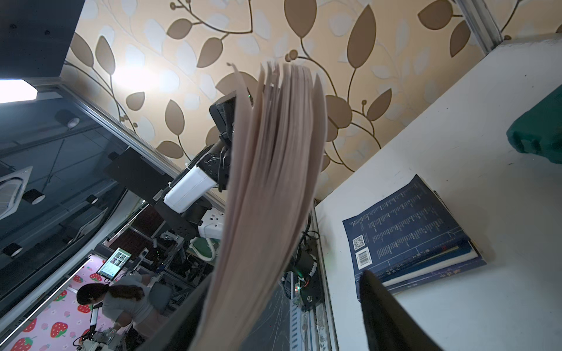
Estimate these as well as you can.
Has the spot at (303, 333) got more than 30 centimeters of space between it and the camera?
Yes
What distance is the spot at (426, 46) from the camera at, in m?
I'd say 0.606 meters.
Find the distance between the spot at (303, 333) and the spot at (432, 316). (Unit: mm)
About 275 millimeters, straight-line.
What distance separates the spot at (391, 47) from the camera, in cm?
The camera is 61.0 centimeters from the spot at (391, 47).
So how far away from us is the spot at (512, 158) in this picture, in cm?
About 34.1 centimeters.
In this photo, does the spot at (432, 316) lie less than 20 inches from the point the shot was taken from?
Yes
